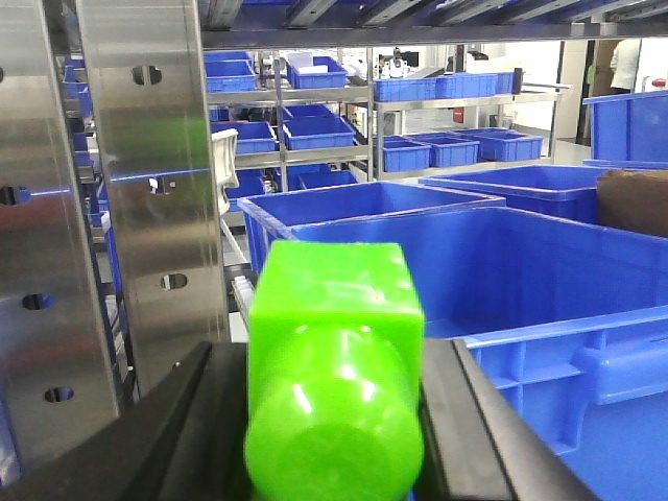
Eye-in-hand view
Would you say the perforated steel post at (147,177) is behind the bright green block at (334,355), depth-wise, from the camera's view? Yes.
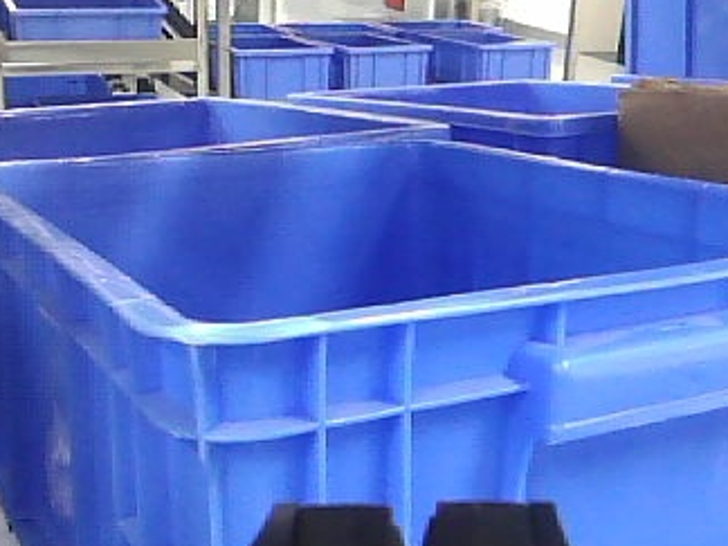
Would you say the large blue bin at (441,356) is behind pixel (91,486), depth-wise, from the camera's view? No.
